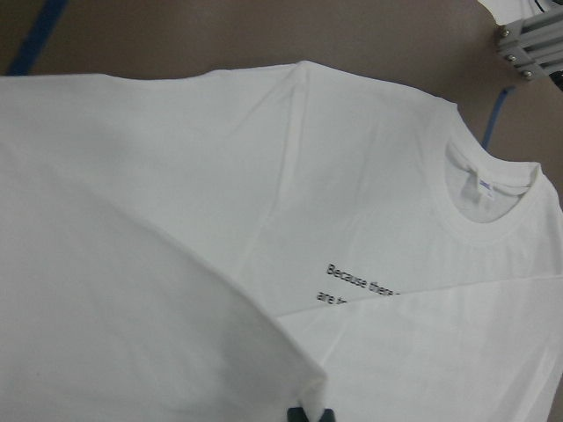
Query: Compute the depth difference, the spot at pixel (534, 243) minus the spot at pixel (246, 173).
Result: about 0.158 meters
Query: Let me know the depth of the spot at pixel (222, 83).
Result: about 0.292 meters
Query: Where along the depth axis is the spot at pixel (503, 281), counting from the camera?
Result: about 0.435 meters
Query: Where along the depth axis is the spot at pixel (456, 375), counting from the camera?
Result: about 0.402 meters
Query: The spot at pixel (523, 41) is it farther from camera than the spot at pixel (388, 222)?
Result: yes
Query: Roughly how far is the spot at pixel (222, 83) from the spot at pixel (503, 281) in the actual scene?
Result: about 0.354 meters
